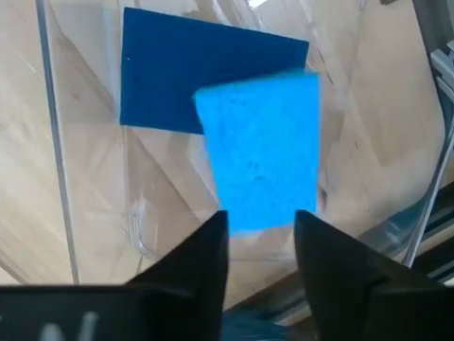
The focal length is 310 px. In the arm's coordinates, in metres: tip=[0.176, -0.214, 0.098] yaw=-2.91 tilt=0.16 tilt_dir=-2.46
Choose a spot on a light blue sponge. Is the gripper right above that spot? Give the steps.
Light blue sponge: pixel (256, 155)
Spot straight below the gripper: (236, 171)
Offset right in the image ~ 0.011 m
Offset up in the image ~ 0.009 m
Image right, in the arm's axes = (cos(yaw), sin(yaw)) = (cos(-2.91), sin(-2.91)) = (-0.973, -0.230)
Image up, in the arm's axes = (-sin(yaw), cos(yaw)) = (0.230, -0.973)
Move = offset right * image right + offset up * image up = 0.011 * (-0.973, -0.230) + 0.009 * (0.230, -0.973) = (-0.009, -0.011) m
New position = tip + move = (0.176, -0.214) + (-0.009, -0.011) = (0.167, -0.225) m
Length of the move = sqrt((-0.009)**2 + (-0.011)**2) = 0.014 m
Lined up (within 0.02 m)? 0.014 < 0.02, so yes
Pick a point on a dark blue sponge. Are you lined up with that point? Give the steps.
Dark blue sponge: pixel (176, 77)
Spot straight below the gripper: (236, 171)
Offset right in the image ~ -0.033 m
Offset up in the image ~ 0.053 m
Image right, in the arm's axes = (cos(yaw), sin(yaw)) = (cos(-2.91), sin(-2.91)) = (-0.973, -0.230)
Image up, in the arm's axes = (-sin(yaw), cos(yaw)) = (0.230, -0.973)
Move = offset right * image right + offset up * image up = -0.033 * (-0.973, -0.230) + 0.053 * (0.230, -0.973) = (0.044, -0.044) m
New position = tip + move = (0.176, -0.214) + (0.044, -0.044) = (0.220, -0.258) m
Length of the move = sqrt(0.044**2 + (-0.044)**2) = 0.062 m
Lined up (within 0.02 m)? 0.062 >= 0.02, so no
